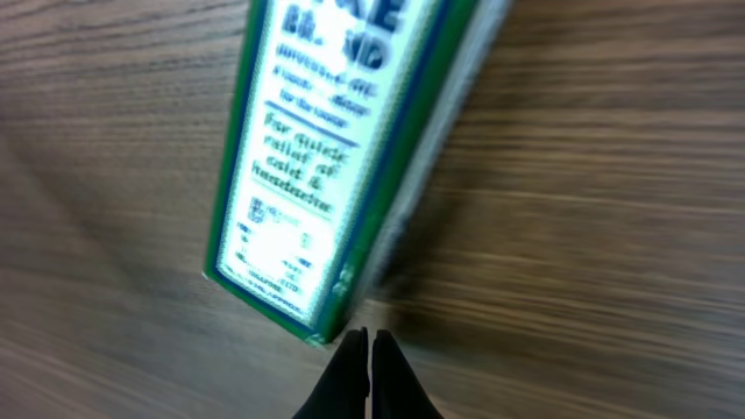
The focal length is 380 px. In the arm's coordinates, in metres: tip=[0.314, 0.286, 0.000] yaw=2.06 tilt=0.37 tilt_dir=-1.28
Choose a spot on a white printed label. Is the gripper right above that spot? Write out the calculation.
White printed label: pixel (338, 48)
Where the gripper would land: (380, 325)
Offset right in the image: about 0.002 m
Offset up in the image: about 0.068 m
Image right, in the arm's axes = (cos(yaw), sin(yaw)) = (cos(2.06), sin(2.06)) = (-0.470, 0.883)
Image up, in the arm's axes = (-sin(yaw), cos(yaw)) = (-0.883, -0.470)
Move = offset right * image right + offset up * image up = 0.002 * (-0.470, 0.883) + 0.068 * (-0.883, -0.470) = (-0.061, -0.030) m
Goal = tip + move = (0.314, 0.286) + (-0.061, -0.030) = (0.253, 0.256) m
Length of the move = sqrt((-0.061)^2 + (-0.030)^2) = 0.068 m
Lined up (within 0.02 m)? 0.068 >= 0.02, so no
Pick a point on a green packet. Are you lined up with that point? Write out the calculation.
Green packet: pixel (357, 70)
Where the gripper would land: (380, 325)
Offset right in the image: about 0.005 m, after correcting for the viewing angle (in raw pixels, the point is left of the landing spot)
Offset up in the image: about 0.065 m
Image right, in the arm's axes = (cos(yaw), sin(yaw)) = (cos(2.06), sin(2.06)) = (-0.470, 0.883)
Image up, in the arm's axes = (-sin(yaw), cos(yaw)) = (-0.883, -0.470)
Move = offset right * image right + offset up * image up = 0.005 * (-0.470, 0.883) + 0.065 * (-0.883, -0.470) = (-0.060, -0.026) m
Goal = tip + move = (0.314, 0.286) + (-0.060, -0.026) = (0.254, 0.260) m
Length of the move = sqrt((-0.060)^2 + (-0.026)^2) = 0.065 m
Lined up (within 0.02 m)? 0.065 >= 0.02, so no
